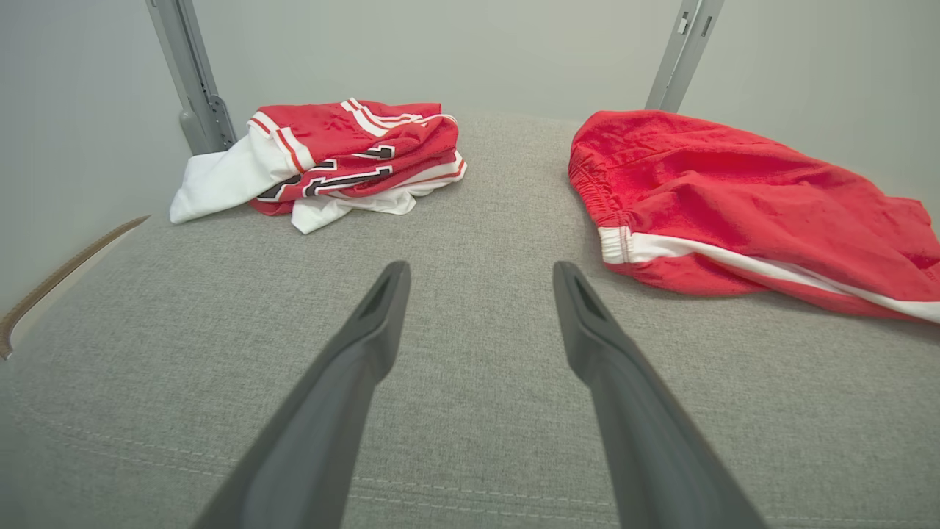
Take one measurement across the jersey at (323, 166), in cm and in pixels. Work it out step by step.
Actual size ≈ 22.3 cm
Opposite edges: (184, 179), (460, 154)
Apparent size = √((460 − 184)² + (179 − 154)²) = 277 px
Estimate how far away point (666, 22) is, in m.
0.680
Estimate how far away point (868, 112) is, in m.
0.740
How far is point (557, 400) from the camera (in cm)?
19.2
